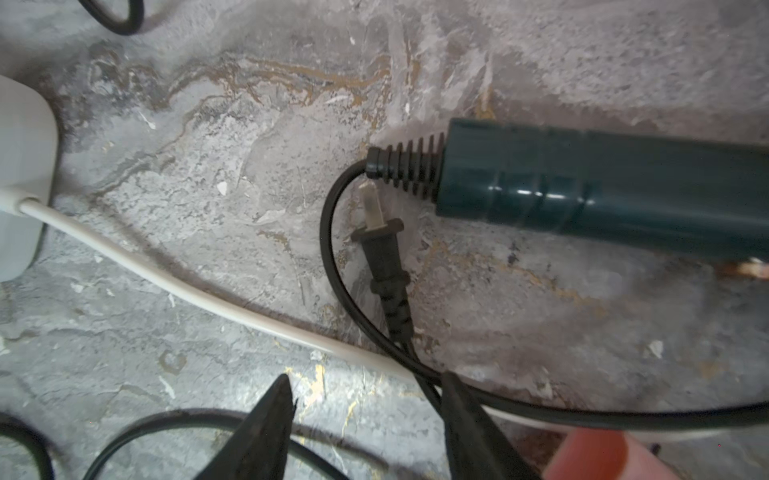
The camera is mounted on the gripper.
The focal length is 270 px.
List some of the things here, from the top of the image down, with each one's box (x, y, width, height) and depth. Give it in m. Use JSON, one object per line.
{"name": "black power plug", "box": [351, 181, 63, 163], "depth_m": 0.107}
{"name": "black cable", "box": [402, 341, 40, 75], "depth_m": 0.112}
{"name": "black cable", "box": [83, 410, 266, 70], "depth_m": 0.136}

